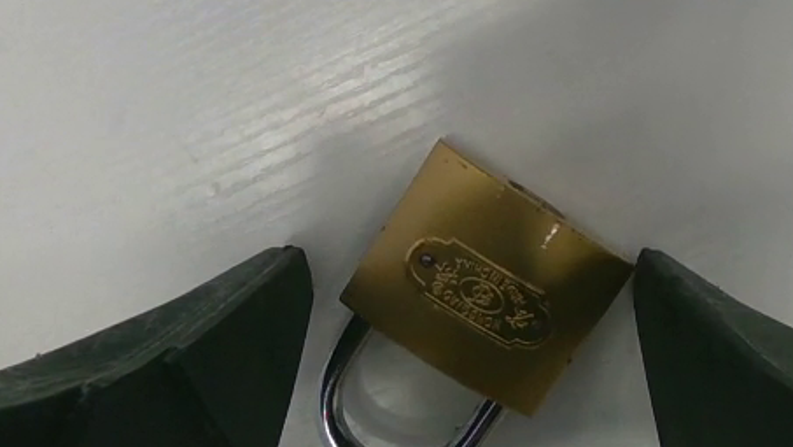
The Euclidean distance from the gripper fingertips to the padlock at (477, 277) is 1.1 centimeters.
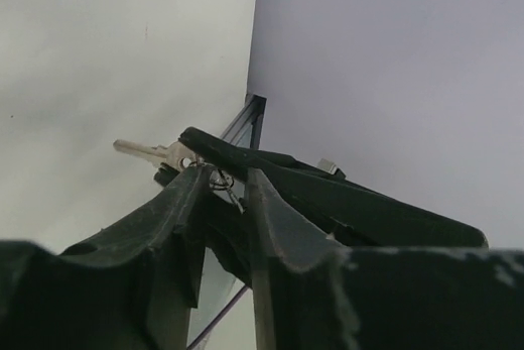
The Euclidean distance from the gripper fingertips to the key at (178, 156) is 3.0 centimeters.
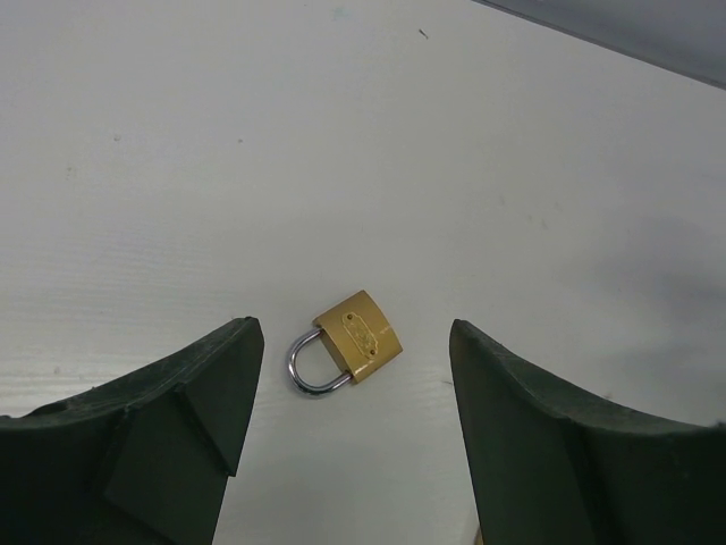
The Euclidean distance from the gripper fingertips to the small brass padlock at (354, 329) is 12.7 centimeters.
